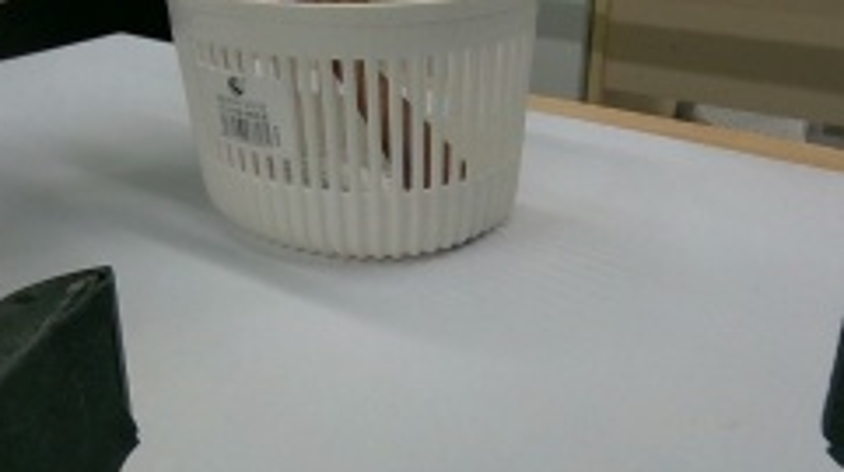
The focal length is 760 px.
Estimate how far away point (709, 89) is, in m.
1.42
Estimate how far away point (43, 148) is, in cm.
42.9
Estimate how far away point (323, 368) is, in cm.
24.5
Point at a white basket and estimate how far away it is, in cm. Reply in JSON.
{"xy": [355, 99], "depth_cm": 27.2}
